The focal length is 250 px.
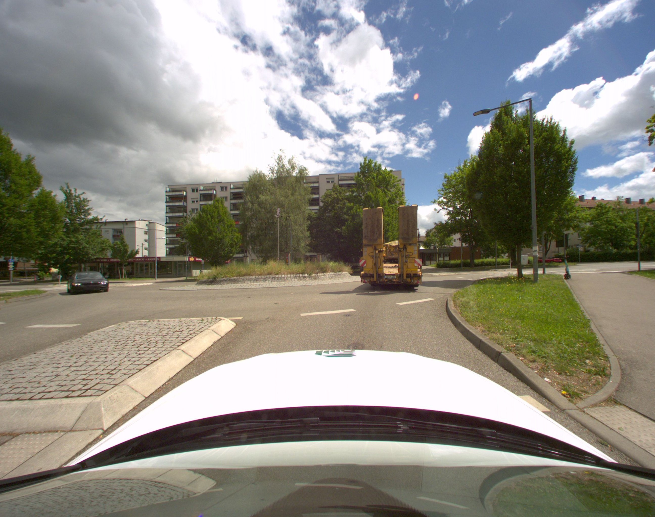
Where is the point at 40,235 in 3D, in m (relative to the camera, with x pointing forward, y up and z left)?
(14.07, 1.22, 16.74)

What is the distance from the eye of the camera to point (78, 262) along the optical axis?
39.7m

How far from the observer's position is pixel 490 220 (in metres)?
13.8

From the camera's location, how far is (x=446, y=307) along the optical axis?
6627 mm

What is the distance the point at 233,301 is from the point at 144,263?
45.7 metres

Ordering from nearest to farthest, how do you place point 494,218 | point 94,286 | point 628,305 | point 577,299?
1. point 628,305
2. point 577,299
3. point 494,218
4. point 94,286

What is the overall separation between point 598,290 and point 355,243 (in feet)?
78.7

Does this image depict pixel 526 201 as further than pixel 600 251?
No

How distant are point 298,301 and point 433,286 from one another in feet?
20.9

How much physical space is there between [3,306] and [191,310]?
10.4 meters

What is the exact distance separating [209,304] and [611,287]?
14538 mm

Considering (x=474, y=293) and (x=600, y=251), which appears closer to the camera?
(x=474, y=293)

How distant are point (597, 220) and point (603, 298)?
5711cm

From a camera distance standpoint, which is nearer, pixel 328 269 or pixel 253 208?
pixel 328 269

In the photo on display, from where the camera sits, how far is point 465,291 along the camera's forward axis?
27.8 ft

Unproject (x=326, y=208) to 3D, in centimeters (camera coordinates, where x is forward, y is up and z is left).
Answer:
(3569, 701, 88)

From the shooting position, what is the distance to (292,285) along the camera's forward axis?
12.4 m

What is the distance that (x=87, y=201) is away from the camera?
40384 mm

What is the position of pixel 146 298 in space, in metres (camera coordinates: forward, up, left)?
(10.60, -1.76, 8.02)

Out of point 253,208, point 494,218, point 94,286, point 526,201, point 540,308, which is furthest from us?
point 253,208

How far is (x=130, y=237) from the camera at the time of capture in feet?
259

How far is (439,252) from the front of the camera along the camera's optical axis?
47487 mm

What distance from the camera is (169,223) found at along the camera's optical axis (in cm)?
6586
